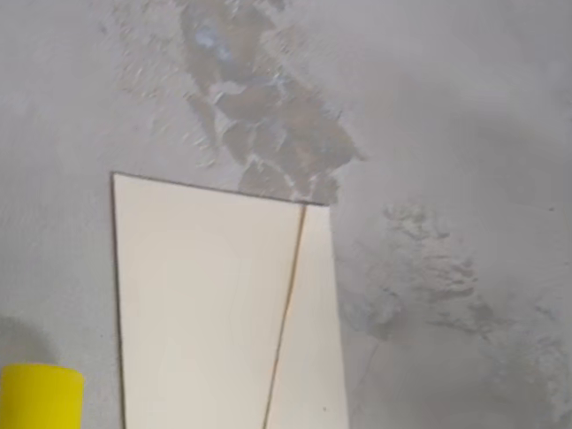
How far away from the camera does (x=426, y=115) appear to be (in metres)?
0.367

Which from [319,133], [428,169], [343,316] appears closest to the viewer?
[343,316]

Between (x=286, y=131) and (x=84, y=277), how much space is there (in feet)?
0.406

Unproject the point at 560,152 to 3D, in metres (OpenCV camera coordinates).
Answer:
(0.186, -0.035, 0.465)

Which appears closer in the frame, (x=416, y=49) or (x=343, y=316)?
(x=343, y=316)

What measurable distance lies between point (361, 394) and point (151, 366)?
0.359ft

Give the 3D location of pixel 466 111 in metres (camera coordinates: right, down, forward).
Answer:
(0.104, -0.054, 0.397)

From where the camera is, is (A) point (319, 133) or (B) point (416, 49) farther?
(B) point (416, 49)

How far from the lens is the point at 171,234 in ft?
0.757

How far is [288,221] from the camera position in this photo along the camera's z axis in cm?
27.4

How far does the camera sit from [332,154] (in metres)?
0.306

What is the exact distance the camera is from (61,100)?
0.710 ft

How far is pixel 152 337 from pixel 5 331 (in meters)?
0.054

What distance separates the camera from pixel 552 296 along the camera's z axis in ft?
1.347

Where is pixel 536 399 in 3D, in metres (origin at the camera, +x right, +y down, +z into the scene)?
(0.145, 0.105, 0.369)

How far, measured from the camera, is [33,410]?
0.513 ft

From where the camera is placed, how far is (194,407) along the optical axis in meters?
0.215

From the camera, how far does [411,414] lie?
29.3 centimetres

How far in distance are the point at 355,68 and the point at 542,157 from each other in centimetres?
17.7

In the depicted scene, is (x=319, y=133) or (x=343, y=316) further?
(x=319, y=133)

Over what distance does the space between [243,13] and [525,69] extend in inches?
9.75

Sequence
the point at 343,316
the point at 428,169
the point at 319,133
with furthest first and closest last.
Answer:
the point at 428,169 > the point at 319,133 > the point at 343,316

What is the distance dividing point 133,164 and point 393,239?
0.485 feet
